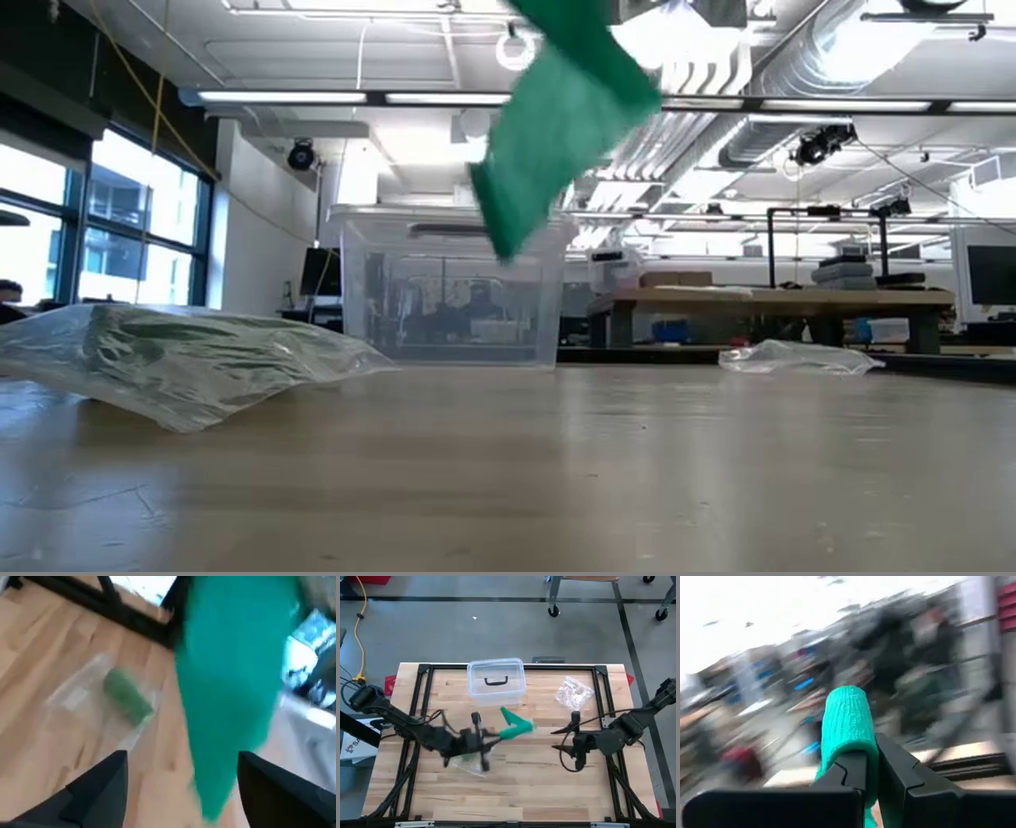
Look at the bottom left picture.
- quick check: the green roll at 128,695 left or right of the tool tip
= left
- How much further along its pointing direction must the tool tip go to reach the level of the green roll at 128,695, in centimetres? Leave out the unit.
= 38.5
